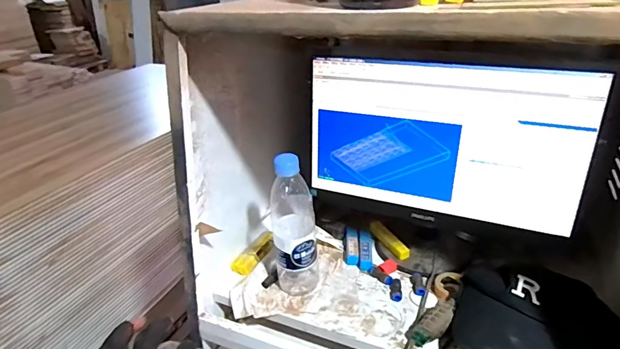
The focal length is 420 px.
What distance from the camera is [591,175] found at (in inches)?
22.16

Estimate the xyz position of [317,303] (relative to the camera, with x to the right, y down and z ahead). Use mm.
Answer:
(11, 193, 628)

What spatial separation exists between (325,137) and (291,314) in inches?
11.90

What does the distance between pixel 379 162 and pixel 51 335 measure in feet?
4.66

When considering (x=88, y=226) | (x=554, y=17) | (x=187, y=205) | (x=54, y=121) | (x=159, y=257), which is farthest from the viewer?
(x=54, y=121)

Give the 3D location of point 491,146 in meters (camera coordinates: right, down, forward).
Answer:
(0.266, -0.041, 0.612)

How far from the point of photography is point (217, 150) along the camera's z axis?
627 mm

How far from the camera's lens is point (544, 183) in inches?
23.31

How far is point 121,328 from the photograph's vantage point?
51.9 centimetres

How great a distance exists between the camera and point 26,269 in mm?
1402

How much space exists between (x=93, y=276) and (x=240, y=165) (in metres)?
1.24

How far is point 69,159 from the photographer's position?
5.784ft

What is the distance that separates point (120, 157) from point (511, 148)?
153.4 cm

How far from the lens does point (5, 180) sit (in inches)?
62.31

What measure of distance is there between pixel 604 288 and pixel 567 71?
0.32 meters

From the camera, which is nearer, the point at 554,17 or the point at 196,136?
the point at 554,17

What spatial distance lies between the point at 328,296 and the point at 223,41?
40.3 centimetres

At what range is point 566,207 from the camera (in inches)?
23.13

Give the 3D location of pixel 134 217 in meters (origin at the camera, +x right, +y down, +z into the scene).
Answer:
(-0.741, 0.180, 1.757)

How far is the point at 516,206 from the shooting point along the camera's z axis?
618 millimetres

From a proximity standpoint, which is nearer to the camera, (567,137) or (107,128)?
(567,137)

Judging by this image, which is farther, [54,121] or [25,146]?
[54,121]

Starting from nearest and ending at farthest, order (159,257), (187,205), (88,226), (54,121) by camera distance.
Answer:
(187,205) → (88,226) → (159,257) → (54,121)
